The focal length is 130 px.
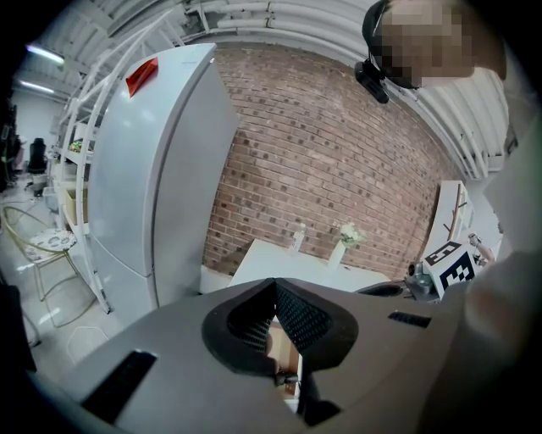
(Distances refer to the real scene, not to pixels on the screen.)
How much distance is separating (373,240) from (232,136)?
1.331m

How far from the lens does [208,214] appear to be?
2.609 feet

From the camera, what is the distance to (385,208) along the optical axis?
2.842 feet

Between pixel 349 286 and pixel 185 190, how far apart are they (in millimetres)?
968

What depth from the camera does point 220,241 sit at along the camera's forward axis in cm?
91.8

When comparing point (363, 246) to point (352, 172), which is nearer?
point (352, 172)

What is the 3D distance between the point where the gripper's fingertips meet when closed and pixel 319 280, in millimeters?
639

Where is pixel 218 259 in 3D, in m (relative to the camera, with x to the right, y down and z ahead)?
(-0.422, 0.343, 0.943)

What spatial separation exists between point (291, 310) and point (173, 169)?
504 millimetres

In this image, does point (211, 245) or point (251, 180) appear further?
point (211, 245)

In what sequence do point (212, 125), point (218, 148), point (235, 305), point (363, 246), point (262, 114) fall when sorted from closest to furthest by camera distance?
point (235, 305) < point (212, 125) < point (218, 148) < point (262, 114) < point (363, 246)

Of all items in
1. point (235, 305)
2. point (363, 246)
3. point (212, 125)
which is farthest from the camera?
point (363, 246)

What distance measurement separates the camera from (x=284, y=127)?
79.0cm

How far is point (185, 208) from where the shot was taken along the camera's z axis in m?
0.509

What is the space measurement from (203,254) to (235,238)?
32.1cm

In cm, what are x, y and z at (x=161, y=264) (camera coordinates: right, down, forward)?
(-45.7, 19.6, 41.2)

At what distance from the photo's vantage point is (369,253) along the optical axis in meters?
0.926

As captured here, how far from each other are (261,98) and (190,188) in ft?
2.756

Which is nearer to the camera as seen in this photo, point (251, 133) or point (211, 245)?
point (251, 133)

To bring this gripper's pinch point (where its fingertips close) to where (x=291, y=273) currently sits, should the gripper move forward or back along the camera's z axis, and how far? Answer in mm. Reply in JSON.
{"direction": "forward", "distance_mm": 508}

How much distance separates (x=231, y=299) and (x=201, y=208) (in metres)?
0.713

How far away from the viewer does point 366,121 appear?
0.761m

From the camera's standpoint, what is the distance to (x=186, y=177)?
45.0 cm

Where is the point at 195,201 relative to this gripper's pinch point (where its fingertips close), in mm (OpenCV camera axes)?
(-391, -129, 469)

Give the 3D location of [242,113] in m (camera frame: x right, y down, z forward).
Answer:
(-0.216, -0.754, 0.774)

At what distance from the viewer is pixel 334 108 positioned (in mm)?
754

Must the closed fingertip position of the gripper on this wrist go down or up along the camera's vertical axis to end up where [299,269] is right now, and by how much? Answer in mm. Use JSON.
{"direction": "down", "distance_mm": 245}
